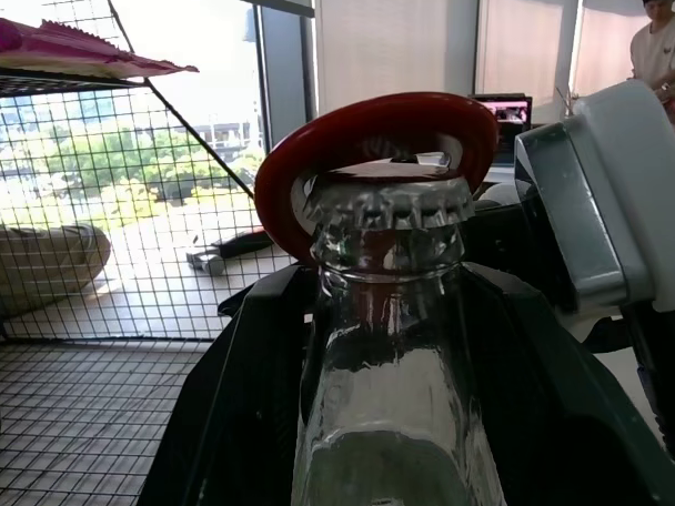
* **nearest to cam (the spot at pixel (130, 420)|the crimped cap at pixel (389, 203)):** the crimped cap at pixel (389, 203)
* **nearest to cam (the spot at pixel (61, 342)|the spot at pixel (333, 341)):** the spot at pixel (333, 341)
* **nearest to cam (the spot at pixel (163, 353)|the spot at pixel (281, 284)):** the spot at pixel (281, 284)
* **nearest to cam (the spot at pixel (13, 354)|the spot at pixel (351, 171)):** the spot at pixel (351, 171)
